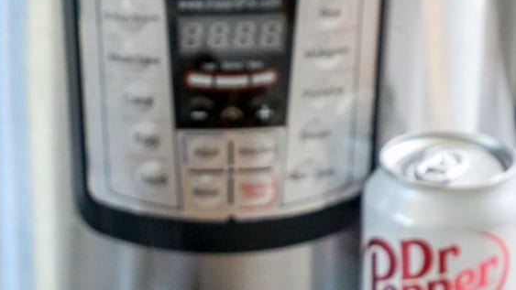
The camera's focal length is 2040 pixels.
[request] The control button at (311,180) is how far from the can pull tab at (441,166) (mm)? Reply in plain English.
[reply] Straight-line distance, the can pull tab at (441,166) to the control button at (311,180): 66mm.
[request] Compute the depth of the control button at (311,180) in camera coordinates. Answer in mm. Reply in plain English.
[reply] The distance between the lens and the control button at (311,180) is 924mm.
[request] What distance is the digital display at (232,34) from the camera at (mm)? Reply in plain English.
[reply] From where the picture was taken, the digital display at (232,34) is about 881mm away.
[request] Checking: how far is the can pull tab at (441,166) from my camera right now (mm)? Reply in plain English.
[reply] The can pull tab at (441,166) sits 887mm from the camera.
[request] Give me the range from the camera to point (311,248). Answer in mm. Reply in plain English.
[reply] Looking through the camera, point (311,248) is about 942mm away.
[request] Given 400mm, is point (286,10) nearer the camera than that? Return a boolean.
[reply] False
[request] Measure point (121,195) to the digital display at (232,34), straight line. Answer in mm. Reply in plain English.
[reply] The distance of point (121,195) from the digital display at (232,34) is about 91mm.
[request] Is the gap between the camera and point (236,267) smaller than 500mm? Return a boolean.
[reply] False
